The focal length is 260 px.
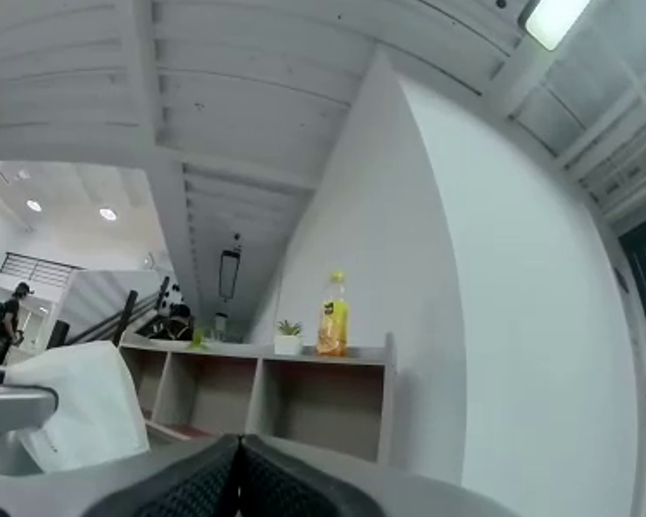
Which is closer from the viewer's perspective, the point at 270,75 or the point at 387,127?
the point at 387,127

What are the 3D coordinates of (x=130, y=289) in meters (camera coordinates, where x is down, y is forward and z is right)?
(0.500, 4.256, -3.821)

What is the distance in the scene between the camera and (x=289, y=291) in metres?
2.106

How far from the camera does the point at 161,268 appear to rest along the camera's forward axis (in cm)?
505.9

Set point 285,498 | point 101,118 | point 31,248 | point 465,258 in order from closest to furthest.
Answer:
point 285,498, point 465,258, point 101,118, point 31,248

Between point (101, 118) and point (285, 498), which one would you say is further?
point (101, 118)

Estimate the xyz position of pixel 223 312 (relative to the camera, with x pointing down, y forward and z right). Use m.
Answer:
(0.992, 4.604, -1.862)

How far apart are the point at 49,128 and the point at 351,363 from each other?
9.343 ft

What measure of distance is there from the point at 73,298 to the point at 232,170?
2.967 m

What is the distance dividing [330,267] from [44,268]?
663.3cm

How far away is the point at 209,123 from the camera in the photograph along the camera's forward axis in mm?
1700

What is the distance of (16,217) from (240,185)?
260.73 inches

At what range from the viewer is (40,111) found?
1.258 metres

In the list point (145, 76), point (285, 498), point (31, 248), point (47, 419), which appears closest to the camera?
point (285, 498)

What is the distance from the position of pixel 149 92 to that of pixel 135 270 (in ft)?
13.802

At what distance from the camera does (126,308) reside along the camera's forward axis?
392.6cm

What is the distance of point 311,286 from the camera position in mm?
1541

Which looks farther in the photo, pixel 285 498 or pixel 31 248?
pixel 31 248

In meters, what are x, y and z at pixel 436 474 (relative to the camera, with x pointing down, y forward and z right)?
(0.359, 0.368, 0.227)

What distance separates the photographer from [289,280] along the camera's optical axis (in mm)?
2238

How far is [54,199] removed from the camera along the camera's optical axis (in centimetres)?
338.7

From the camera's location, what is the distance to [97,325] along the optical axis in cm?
294.4

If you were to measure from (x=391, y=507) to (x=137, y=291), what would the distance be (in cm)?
588.2
